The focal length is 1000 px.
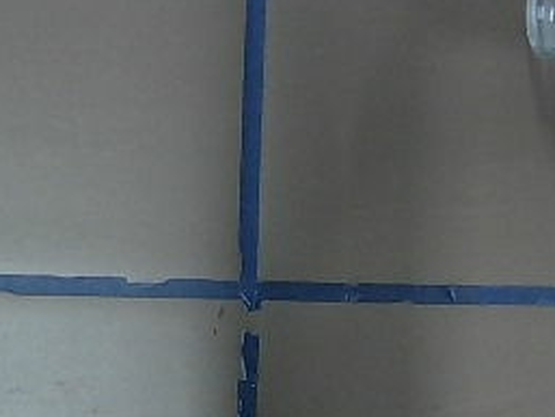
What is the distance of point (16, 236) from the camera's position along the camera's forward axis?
495 millimetres

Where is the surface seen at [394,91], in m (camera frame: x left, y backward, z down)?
(-0.058, -0.512, -0.058)

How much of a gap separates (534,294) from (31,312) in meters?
0.258

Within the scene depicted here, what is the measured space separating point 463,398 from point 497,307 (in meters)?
0.050

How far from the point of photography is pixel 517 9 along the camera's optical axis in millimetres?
518

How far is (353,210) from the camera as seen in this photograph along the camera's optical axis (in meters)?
0.513

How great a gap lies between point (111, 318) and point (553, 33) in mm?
256

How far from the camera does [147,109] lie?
49.9cm

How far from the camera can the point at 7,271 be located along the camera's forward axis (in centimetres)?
49.6

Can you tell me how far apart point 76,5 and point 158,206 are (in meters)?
0.106

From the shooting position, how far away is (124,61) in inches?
19.56

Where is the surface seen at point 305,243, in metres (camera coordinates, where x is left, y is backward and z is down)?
(-0.014, -0.511, 0.018)

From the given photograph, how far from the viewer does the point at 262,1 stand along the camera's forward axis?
50.3cm

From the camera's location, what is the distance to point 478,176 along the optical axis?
51.9cm

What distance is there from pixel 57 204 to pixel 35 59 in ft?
0.236

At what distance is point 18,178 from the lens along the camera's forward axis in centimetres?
49.4

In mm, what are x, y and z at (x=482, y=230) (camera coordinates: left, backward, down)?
(-104, -520, 12)
